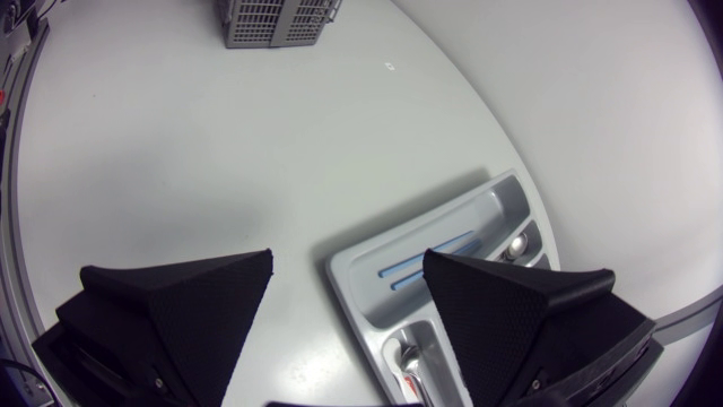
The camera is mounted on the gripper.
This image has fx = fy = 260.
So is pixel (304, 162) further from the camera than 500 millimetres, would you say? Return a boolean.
false

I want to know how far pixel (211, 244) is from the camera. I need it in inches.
7.9 inches

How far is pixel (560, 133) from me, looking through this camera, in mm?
450 millimetres

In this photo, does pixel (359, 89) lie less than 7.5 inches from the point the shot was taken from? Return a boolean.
false

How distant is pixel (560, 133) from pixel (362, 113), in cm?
49.6 centimetres

